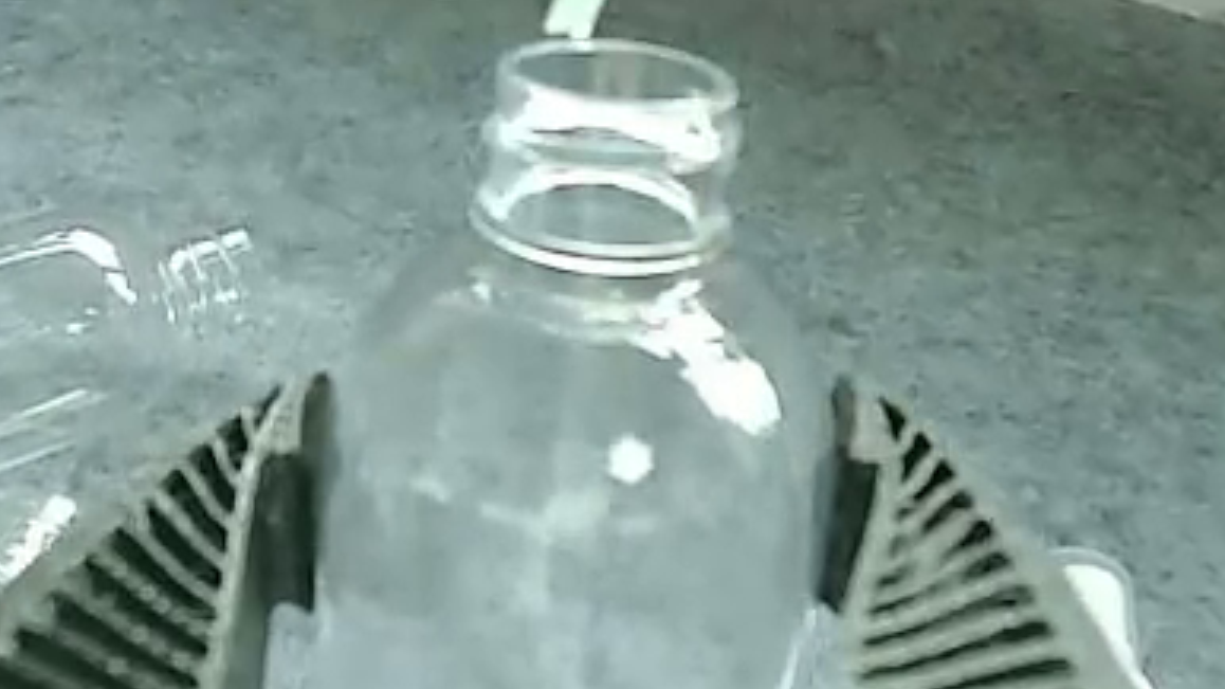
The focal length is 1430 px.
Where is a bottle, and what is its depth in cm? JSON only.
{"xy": [569, 465], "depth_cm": 10.5}
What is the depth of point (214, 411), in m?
0.270
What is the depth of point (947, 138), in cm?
36.1
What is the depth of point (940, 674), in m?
0.092
